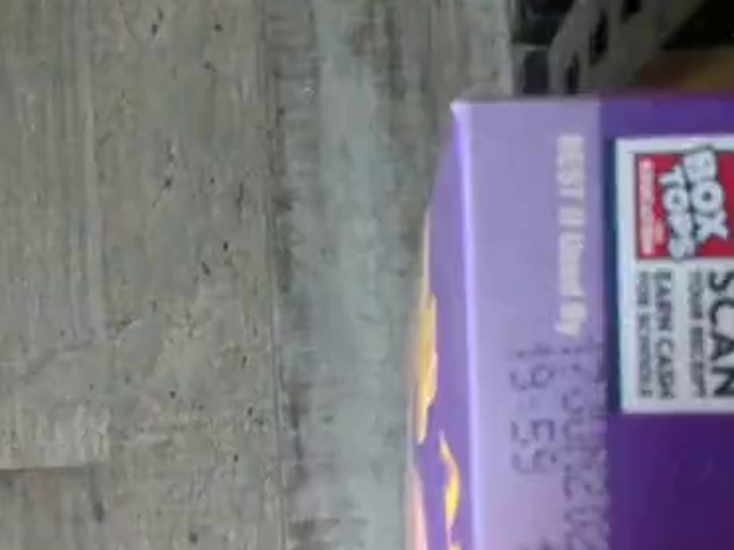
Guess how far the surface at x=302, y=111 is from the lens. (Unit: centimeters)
40.4 centimeters
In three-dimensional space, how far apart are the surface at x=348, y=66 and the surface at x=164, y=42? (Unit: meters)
0.062 meters
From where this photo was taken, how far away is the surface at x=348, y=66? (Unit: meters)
0.406 meters
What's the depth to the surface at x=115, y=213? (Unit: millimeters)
401 millimeters
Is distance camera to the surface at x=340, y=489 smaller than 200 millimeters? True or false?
False
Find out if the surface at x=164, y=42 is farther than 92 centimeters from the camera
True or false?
False
